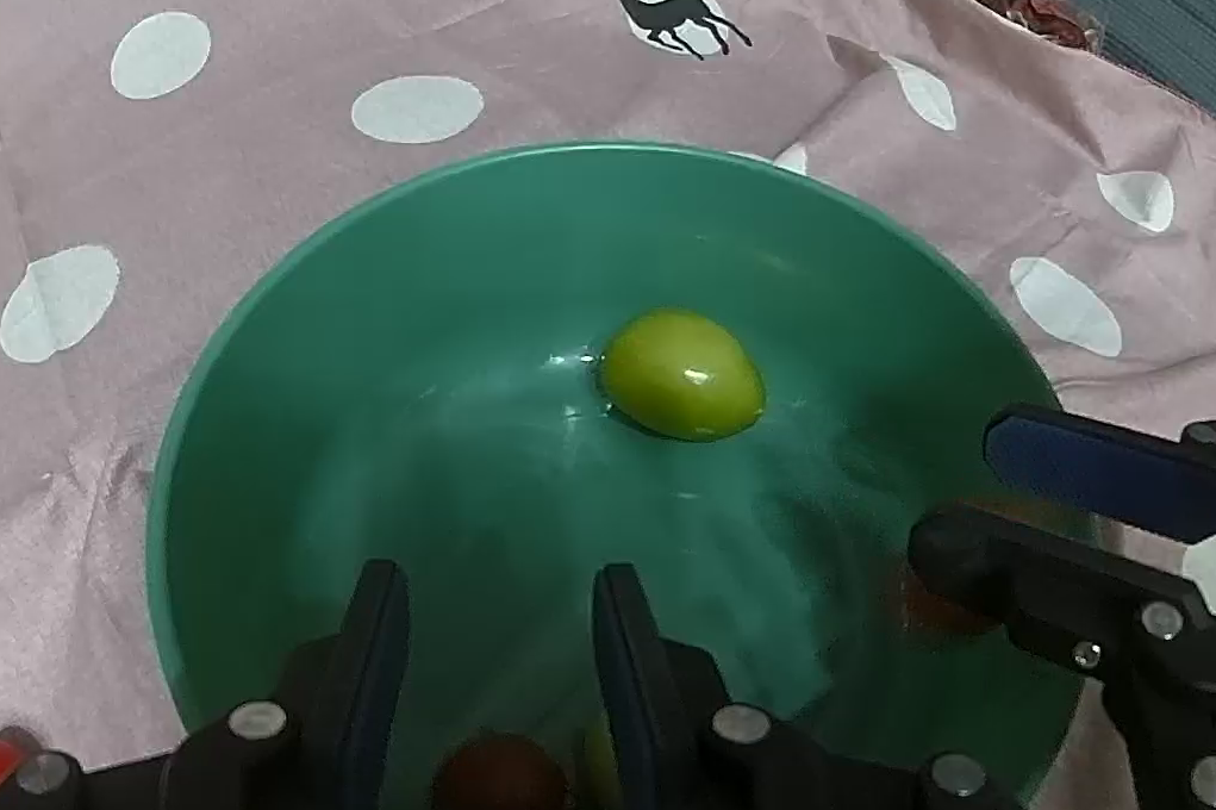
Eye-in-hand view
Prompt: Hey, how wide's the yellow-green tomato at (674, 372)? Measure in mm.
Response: 50 millimeters

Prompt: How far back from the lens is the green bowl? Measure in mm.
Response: 219 millimeters

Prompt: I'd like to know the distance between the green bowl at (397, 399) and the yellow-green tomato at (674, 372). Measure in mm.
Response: 83 millimeters

